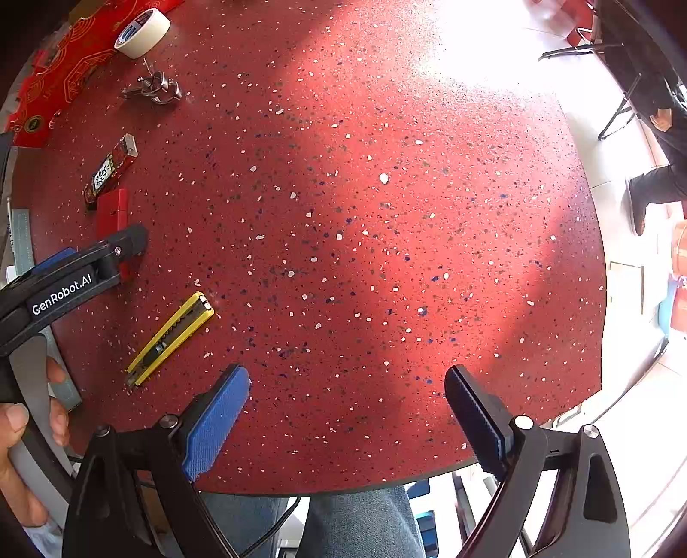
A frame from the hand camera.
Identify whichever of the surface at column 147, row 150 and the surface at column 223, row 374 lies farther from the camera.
The surface at column 147, row 150

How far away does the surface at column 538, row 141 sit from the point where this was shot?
13.4 centimetres

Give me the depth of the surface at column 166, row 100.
13.4 centimetres

